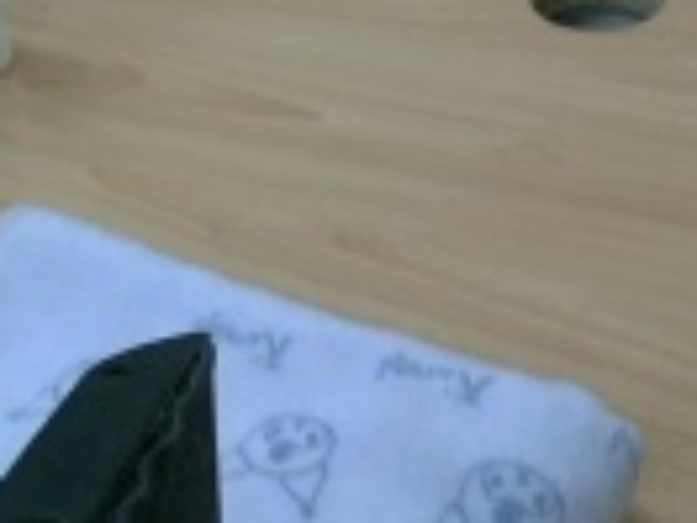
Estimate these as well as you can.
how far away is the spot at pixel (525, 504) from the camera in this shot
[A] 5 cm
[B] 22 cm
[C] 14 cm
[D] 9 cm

[B]

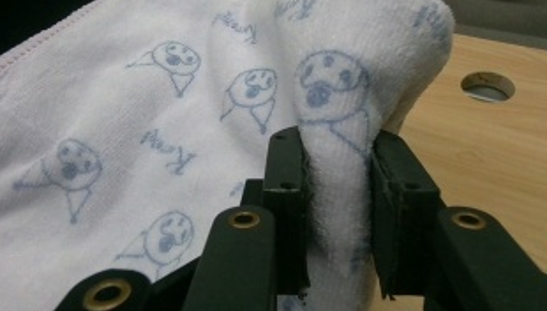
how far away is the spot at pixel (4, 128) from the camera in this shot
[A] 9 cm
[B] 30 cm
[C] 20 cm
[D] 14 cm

[D]

